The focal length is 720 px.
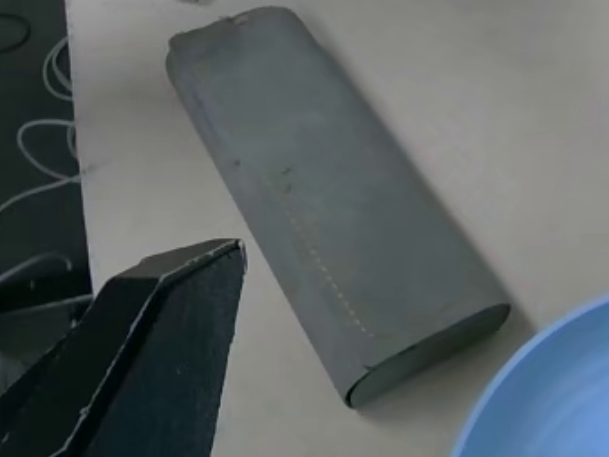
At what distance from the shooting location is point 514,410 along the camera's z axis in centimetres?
20.2

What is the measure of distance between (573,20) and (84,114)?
0.216 m

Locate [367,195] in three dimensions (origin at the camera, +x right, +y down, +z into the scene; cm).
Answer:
(2.2, -1.1, 23.9)

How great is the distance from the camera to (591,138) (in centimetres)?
26.9

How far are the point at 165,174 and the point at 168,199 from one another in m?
0.012

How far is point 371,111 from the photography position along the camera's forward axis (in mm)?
267

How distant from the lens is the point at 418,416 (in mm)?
219

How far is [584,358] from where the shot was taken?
211mm

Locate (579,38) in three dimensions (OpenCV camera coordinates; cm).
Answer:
(12.1, -8.4, 29.8)

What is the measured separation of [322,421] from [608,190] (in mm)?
135

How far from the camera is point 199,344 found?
0.089m

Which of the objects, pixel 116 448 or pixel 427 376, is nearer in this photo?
pixel 116 448

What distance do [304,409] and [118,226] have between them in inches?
3.88

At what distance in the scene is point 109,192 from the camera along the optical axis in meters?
0.278

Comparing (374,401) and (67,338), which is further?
(374,401)

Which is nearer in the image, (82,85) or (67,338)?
(67,338)

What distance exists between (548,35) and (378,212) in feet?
0.437

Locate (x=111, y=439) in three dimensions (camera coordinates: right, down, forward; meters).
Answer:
(-0.017, 0.019, 0.066)

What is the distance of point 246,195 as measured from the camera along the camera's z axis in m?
0.247

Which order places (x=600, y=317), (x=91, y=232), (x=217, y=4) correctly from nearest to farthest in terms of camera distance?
(x=600, y=317) < (x=91, y=232) < (x=217, y=4)

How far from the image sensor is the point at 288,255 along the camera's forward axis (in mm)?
230

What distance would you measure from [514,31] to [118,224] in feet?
0.606

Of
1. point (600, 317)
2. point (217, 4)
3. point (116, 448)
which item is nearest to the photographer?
point (116, 448)
